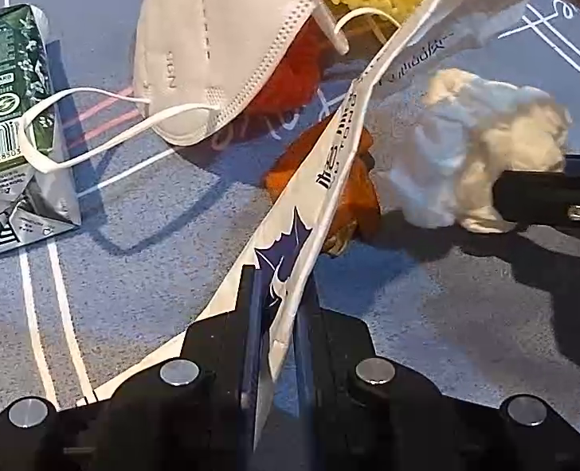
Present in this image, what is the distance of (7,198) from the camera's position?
149 mm

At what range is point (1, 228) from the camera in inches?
6.27

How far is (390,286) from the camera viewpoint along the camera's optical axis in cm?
17.2

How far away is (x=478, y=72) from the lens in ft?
0.757

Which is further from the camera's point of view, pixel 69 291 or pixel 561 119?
pixel 69 291

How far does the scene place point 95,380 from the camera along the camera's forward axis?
148 millimetres

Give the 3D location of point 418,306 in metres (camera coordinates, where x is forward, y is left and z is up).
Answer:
(0.167, -0.045, -0.026)

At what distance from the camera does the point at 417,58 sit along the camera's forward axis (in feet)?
0.392

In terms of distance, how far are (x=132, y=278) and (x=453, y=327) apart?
0.373 ft

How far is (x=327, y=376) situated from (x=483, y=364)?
0.321ft

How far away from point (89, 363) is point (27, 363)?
0.077 ft

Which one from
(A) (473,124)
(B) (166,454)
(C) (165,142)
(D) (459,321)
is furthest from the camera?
(C) (165,142)

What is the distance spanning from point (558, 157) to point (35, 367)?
0.615ft

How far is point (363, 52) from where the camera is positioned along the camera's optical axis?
21.8 cm

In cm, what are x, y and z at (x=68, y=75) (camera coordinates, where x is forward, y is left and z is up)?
(22.2, 11.4, 7.8)

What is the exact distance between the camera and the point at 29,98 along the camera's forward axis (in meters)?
0.154

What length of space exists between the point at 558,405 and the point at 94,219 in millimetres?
184

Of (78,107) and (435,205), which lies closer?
(435,205)

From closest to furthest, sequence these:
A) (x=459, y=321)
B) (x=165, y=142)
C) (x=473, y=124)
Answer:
(x=473, y=124) → (x=459, y=321) → (x=165, y=142)

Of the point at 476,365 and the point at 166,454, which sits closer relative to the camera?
the point at 166,454

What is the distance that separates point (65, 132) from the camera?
204mm

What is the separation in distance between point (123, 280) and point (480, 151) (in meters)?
0.128

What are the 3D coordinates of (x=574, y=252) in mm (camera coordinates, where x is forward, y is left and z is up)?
(176, -115, -11)
